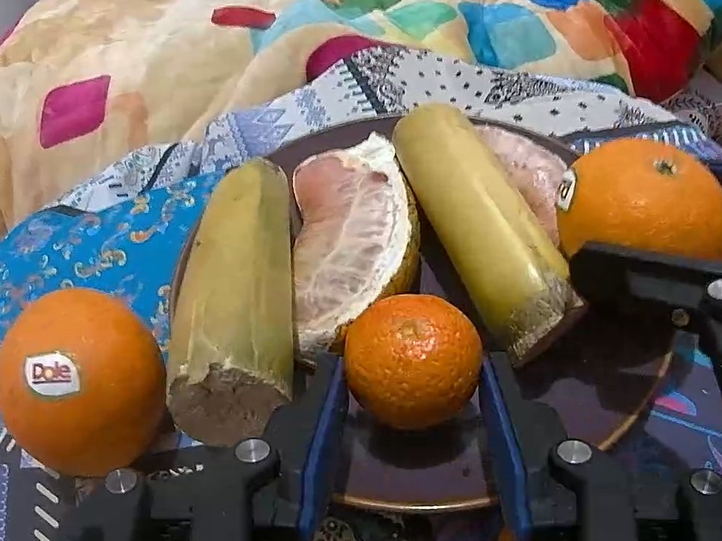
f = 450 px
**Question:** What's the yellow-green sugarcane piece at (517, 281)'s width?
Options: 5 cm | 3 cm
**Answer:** 3 cm

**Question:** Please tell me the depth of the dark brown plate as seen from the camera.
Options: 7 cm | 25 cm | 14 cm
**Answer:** 14 cm

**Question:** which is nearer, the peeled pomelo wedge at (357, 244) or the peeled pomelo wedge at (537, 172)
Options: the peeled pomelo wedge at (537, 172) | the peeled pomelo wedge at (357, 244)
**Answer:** the peeled pomelo wedge at (357, 244)

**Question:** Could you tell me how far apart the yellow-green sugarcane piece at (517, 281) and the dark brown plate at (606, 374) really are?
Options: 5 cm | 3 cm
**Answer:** 5 cm

